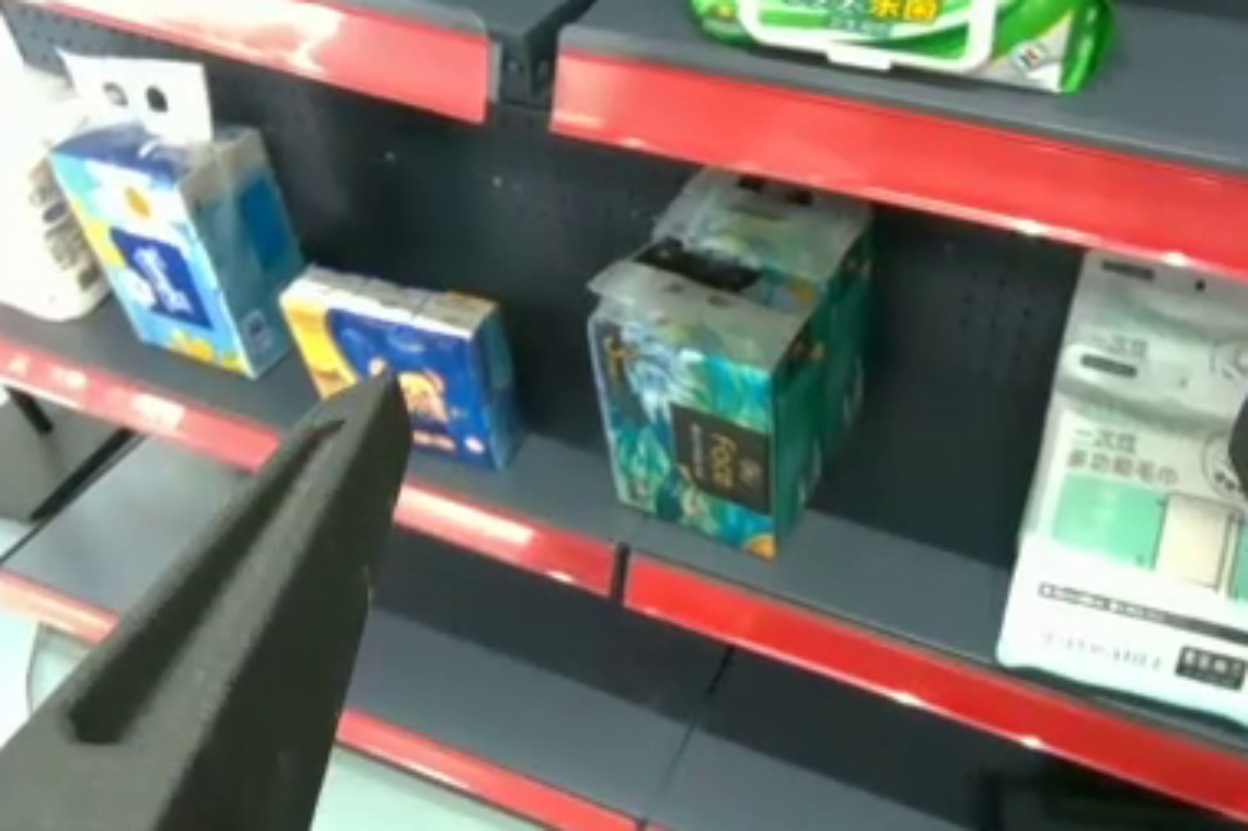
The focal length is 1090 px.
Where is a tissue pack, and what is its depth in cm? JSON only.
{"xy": [372, 330], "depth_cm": 87.7}
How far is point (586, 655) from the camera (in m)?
1.28
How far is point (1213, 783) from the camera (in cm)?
70.5
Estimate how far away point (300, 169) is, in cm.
106.6
